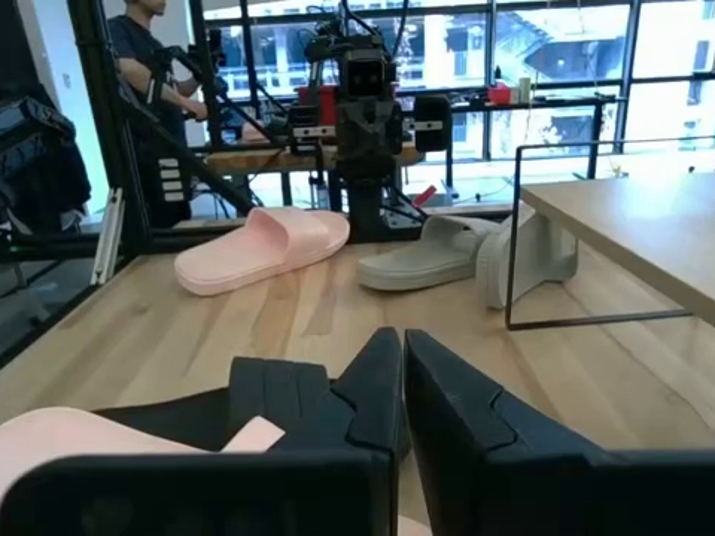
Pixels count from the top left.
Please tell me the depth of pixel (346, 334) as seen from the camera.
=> about 18.9 inches
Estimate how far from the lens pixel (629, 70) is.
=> about 135.2 inches
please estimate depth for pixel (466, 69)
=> about 140.3 inches
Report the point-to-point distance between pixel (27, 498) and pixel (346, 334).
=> about 17.6 inches
